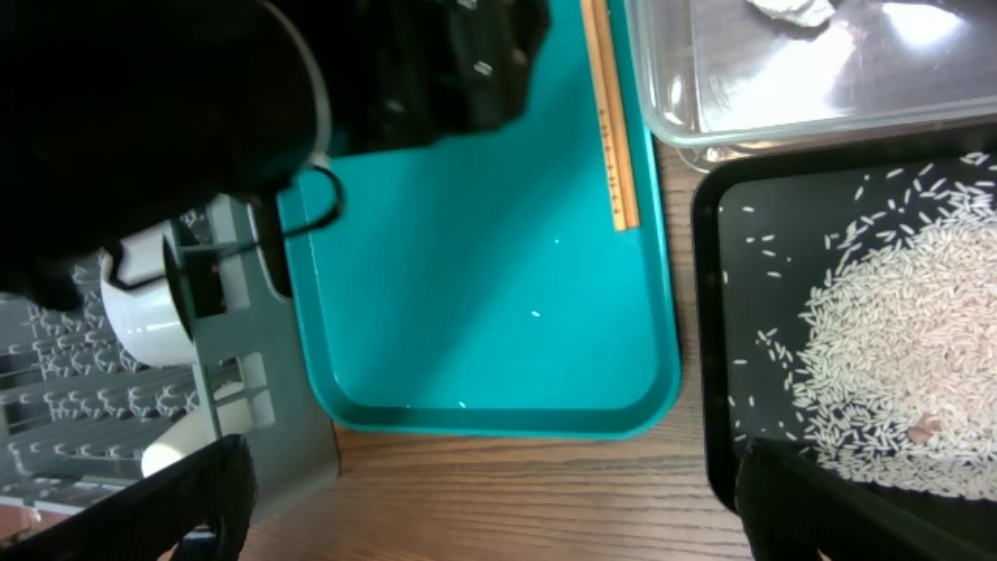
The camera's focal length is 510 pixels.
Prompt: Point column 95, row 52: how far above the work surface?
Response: 24.0 centimeters

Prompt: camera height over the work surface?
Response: 31.0 centimeters

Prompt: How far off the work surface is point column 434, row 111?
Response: 15.3 centimeters

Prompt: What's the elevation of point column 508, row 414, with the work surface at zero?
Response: 0.0 centimeters

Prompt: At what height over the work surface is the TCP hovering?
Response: 23.1 centimeters

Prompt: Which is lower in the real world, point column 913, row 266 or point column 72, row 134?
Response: Point column 913, row 266

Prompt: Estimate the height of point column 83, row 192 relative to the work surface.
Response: 24.4 centimeters

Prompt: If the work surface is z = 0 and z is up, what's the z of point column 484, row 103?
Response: 14.1 centimeters

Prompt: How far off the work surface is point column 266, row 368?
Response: 5.0 centimeters

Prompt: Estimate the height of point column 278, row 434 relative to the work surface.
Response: 5.1 centimeters

